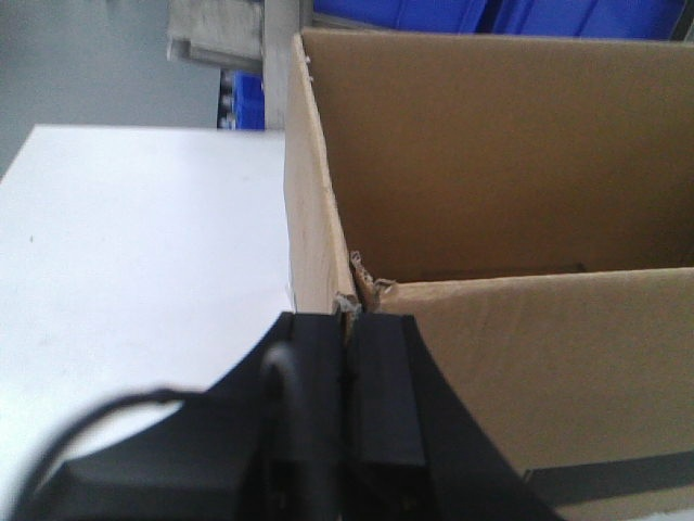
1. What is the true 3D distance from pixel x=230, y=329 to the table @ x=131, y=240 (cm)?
approx. 17.7 centimeters
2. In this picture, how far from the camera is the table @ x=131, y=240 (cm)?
approx. 61.3 centimeters
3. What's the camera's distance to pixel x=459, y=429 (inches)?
approx. 3.1 inches
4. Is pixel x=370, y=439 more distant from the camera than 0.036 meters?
yes
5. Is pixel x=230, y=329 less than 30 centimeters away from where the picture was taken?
no
